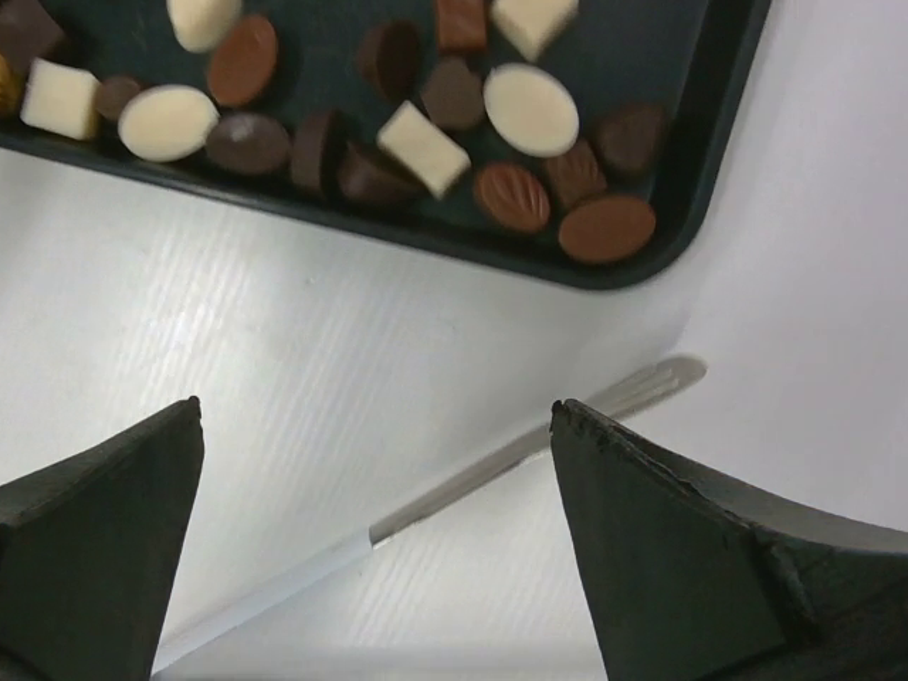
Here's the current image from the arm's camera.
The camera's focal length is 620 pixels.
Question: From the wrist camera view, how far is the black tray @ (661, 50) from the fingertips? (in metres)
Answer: 0.198 m

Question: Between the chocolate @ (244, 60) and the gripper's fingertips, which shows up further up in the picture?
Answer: the chocolate @ (244, 60)

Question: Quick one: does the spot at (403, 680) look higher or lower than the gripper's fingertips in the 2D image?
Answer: lower

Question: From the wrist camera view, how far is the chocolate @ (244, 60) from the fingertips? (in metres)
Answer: 0.170 m

